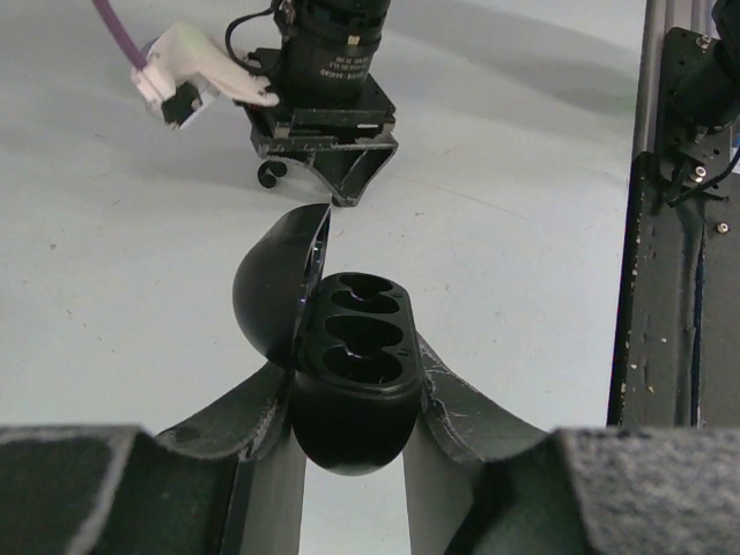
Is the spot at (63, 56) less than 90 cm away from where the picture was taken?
yes
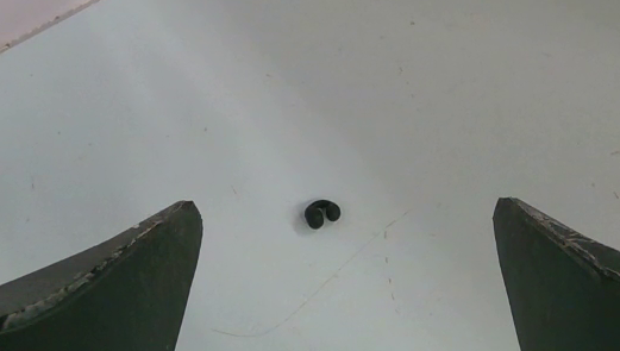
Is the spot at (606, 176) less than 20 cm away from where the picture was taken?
no
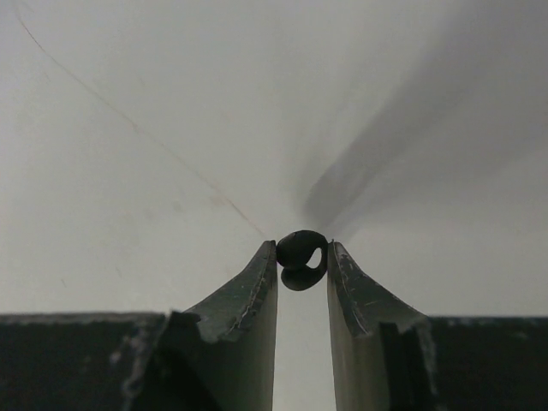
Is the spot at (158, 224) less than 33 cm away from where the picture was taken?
yes
